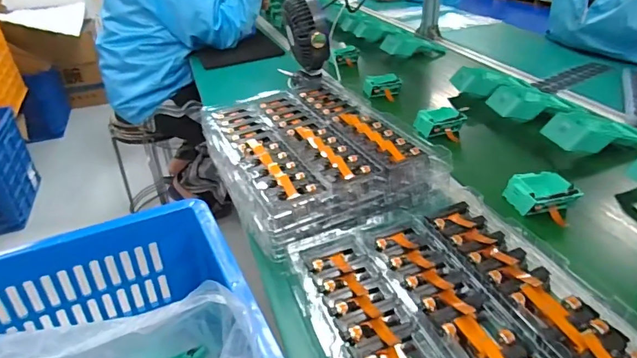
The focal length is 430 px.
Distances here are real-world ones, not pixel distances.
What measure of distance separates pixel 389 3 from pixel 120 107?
1396mm

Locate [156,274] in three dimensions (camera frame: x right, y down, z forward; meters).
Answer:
(-0.226, 0.133, 0.605)

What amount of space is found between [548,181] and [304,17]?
0.566m

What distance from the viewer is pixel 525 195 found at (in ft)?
1.988

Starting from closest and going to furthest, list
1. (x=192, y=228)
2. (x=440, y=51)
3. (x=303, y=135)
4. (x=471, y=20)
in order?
(x=192, y=228) < (x=303, y=135) < (x=440, y=51) < (x=471, y=20)

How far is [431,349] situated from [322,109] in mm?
477

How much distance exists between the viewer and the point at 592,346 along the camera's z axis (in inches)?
15.19

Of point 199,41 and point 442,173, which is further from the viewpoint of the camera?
point 199,41

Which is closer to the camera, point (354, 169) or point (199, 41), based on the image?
point (354, 169)

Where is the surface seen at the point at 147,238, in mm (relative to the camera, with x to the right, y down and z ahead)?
(-229, 79, 578)

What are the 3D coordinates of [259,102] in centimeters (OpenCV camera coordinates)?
(-11.5, -15.0, 82.8)

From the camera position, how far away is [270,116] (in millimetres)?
768

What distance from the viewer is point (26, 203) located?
196.0 centimetres

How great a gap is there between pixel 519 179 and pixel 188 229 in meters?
0.486

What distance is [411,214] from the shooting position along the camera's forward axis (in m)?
0.577

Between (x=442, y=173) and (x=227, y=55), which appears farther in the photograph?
(x=227, y=55)

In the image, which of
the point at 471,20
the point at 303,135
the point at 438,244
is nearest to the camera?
the point at 438,244

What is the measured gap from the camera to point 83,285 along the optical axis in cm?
56.7

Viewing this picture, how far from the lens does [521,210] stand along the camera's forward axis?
62.0 centimetres

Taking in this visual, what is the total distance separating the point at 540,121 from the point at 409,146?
394 mm

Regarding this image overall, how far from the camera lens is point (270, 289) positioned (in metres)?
0.554

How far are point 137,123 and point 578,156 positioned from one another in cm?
132.0

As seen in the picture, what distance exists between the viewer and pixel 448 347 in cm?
40.4
